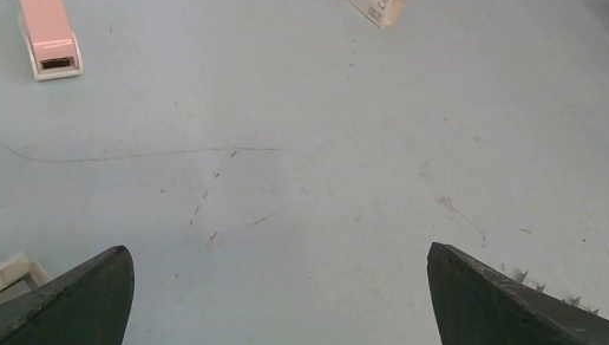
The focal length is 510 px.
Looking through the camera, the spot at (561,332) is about 8.3 centimeters away.
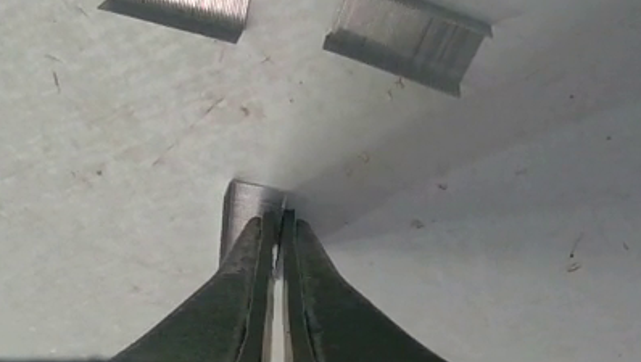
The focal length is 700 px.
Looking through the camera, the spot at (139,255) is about 16.2 centimeters away.
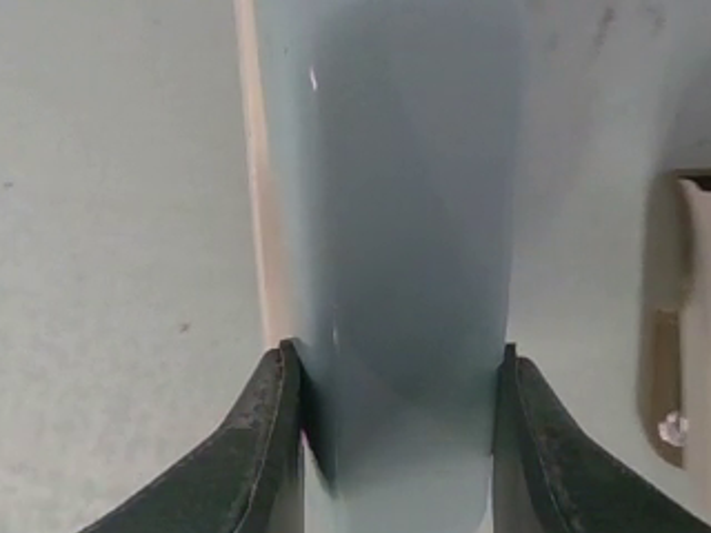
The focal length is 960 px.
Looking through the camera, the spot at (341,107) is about 10.5 centimeters away.
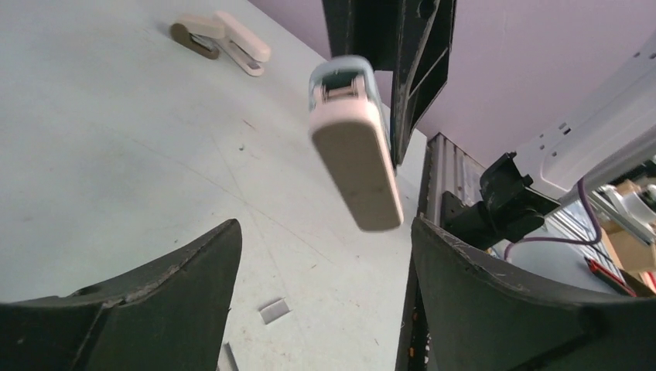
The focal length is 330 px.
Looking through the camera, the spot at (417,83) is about 19.1 centimeters away.
